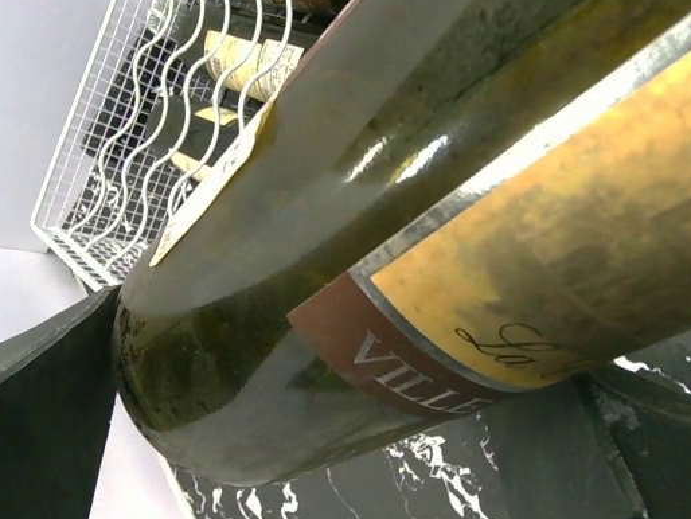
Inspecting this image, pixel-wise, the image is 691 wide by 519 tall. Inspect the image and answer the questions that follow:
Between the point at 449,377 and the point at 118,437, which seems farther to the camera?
the point at 118,437

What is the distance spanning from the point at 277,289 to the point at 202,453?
0.046 meters

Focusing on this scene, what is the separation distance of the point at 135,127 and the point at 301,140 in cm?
64.6

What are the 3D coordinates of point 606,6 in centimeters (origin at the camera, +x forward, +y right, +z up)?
(5.6, 2.8, 2.7)

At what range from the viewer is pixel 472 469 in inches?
14.54

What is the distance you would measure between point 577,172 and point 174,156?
1.527 feet

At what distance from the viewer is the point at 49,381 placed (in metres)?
0.091

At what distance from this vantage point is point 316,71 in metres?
0.083

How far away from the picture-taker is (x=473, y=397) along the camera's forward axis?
86mm

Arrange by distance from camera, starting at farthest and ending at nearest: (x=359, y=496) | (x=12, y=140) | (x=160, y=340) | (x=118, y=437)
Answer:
1. (x=12, y=140)
2. (x=118, y=437)
3. (x=359, y=496)
4. (x=160, y=340)

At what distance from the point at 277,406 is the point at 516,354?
0.042m

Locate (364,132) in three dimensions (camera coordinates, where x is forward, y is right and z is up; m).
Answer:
(0.073, 0.003, 0.018)

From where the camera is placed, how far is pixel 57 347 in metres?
0.099

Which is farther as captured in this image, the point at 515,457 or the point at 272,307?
the point at 515,457

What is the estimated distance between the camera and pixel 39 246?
759 millimetres

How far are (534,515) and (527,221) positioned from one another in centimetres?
6.9

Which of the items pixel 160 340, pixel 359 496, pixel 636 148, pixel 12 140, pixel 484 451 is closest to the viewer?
pixel 636 148

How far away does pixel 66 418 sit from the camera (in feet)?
0.315

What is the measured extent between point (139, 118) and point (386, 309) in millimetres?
661

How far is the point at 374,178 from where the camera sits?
7.2 cm

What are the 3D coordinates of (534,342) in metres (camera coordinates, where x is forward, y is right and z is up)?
(0.075, 0.026, -0.011)

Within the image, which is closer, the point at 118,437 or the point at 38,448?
the point at 38,448

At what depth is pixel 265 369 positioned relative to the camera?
0.298 feet
